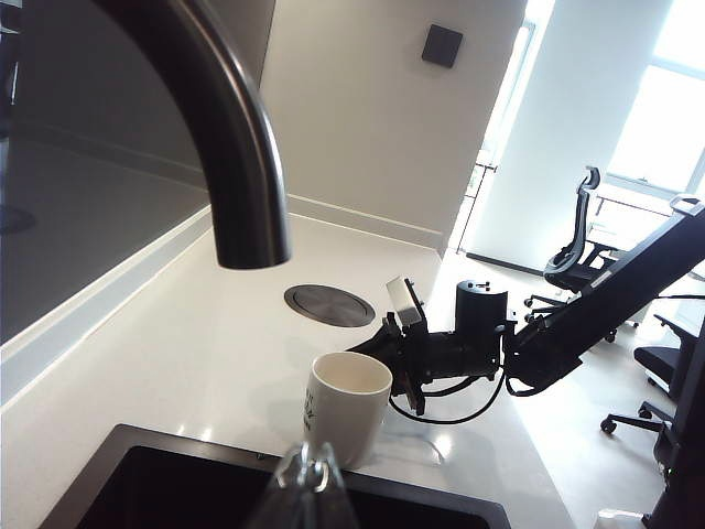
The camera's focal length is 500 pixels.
Range to the spout at (225,132), in centimetres? Leave out the unit. -> 13.9
Estimate depth: the surface at (39,339). Use centimetres. Leave out the unit. -> 51.6
Compute the norm of the vector from the surface at (629,129) to the spout at (225,132). Use centimetres. Leave out the unit. -> 478.8
What's the camera depth reading for the surface at (639,460), in centimetres? Leave out the unit. -> 215.4
